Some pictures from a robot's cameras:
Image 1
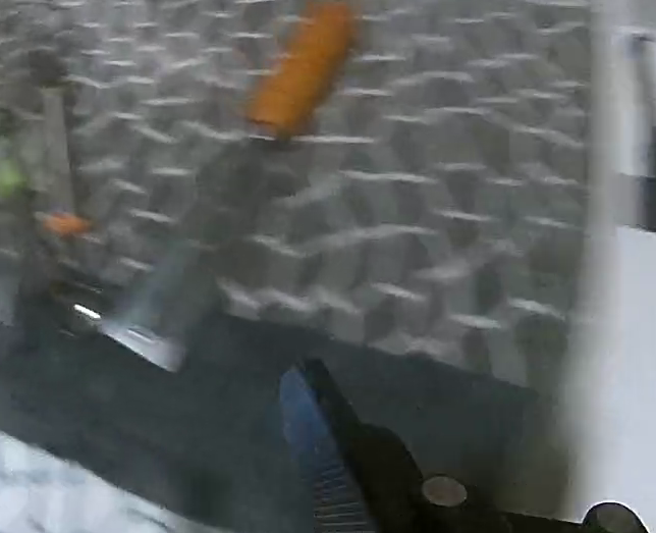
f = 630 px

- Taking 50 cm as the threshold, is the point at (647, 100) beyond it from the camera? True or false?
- false
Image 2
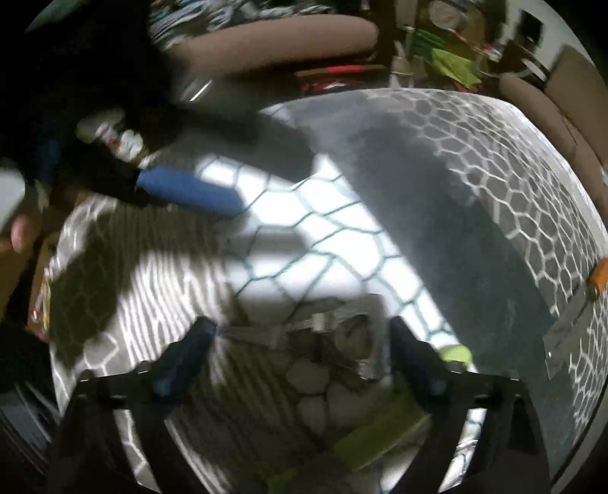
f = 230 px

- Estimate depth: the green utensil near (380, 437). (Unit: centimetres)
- ~8.0 cm
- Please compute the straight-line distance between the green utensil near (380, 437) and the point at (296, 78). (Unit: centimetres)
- ~63.8 cm
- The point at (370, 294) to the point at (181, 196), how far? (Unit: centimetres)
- ~11.0 cm
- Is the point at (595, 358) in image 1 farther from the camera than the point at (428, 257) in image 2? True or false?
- true
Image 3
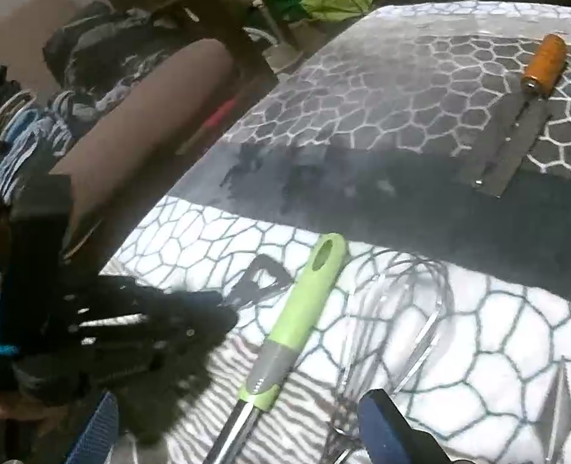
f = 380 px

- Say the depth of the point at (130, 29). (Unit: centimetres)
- ~88.6 cm
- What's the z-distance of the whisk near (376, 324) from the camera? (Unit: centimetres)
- ~20.8 cm
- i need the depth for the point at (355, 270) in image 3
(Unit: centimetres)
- ~24.1 cm
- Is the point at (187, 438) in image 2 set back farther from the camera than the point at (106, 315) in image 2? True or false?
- false
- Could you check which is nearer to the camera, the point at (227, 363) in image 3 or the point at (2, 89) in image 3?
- the point at (227, 363) in image 3
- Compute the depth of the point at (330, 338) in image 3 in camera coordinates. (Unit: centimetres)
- ~21.5 cm
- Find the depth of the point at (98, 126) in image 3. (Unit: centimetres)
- ~80.9 cm
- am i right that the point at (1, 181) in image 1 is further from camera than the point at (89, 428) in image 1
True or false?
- true
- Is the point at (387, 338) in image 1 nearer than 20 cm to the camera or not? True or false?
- false
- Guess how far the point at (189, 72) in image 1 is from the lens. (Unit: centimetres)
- ~37.6 cm
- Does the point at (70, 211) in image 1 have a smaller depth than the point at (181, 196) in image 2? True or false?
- false
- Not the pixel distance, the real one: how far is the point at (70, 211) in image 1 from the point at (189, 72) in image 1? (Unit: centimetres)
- ~11.7 cm
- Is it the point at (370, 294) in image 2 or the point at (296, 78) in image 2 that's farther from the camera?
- the point at (296, 78) in image 2
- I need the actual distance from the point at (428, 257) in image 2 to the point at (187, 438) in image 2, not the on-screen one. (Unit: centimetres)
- ~17.3 cm
